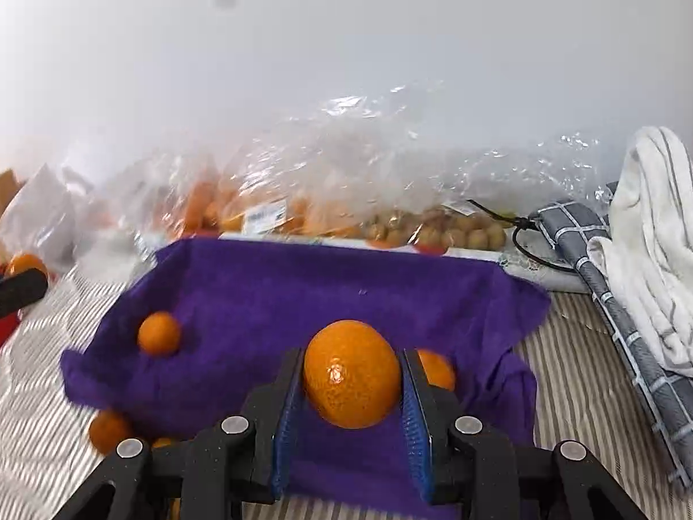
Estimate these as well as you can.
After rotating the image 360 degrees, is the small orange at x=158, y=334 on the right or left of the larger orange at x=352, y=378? Left
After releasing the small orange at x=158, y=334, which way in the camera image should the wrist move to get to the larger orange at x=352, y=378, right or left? Right
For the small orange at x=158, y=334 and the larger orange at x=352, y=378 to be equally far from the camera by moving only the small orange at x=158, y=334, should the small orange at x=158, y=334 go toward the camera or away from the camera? Toward the camera
